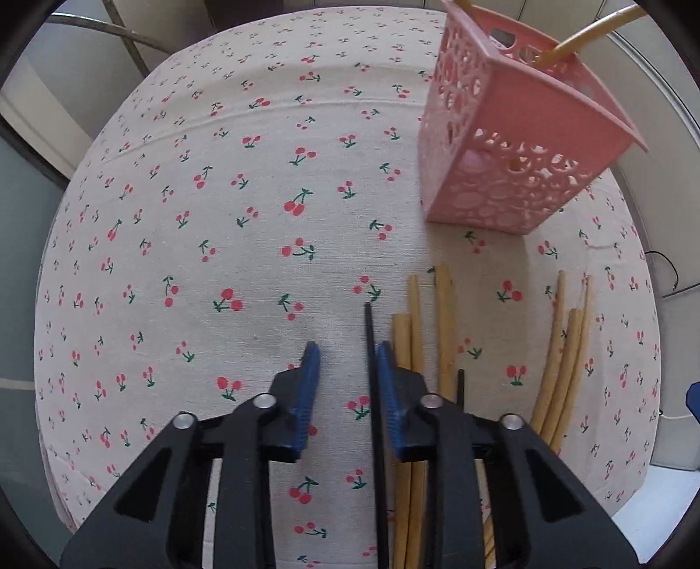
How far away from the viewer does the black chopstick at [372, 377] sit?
12.2cm.

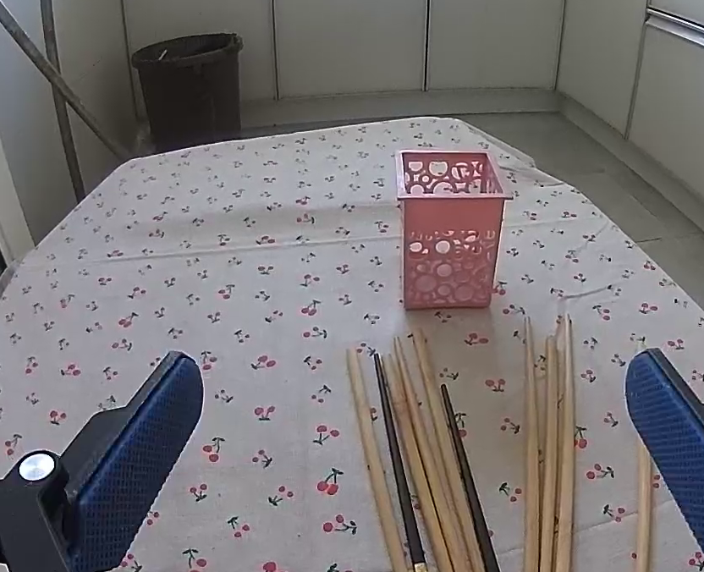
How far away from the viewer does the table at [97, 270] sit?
45.4cm.

